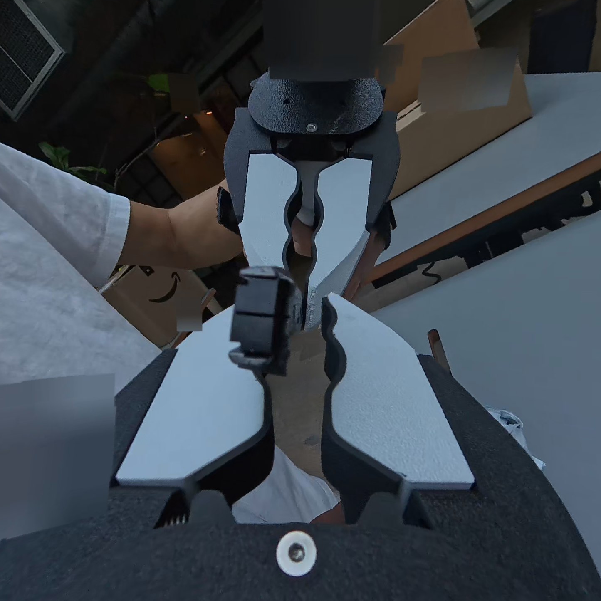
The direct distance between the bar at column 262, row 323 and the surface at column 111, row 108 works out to 494.0 centimetres.
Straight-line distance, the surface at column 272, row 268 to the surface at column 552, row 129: 99.9 centimetres.
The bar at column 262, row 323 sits 6.9 centimetres from the camera.
